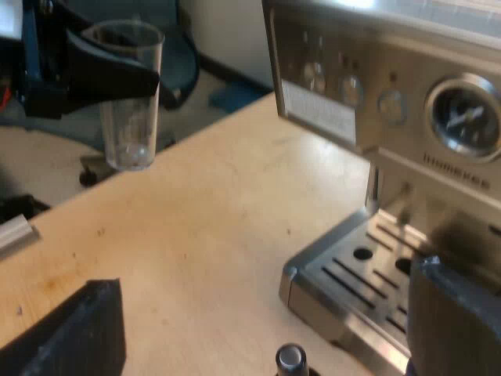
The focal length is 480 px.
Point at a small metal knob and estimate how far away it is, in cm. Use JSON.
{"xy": [291, 359], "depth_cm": 38.1}
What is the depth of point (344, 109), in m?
0.29
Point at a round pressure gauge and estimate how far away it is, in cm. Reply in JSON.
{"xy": [466, 117], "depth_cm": 22.6}
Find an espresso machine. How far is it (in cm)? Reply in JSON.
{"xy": [391, 94], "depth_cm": 25.3}
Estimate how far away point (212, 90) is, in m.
2.35
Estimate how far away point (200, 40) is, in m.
2.43
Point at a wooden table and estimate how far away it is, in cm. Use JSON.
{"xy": [196, 235], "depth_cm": 60.5}
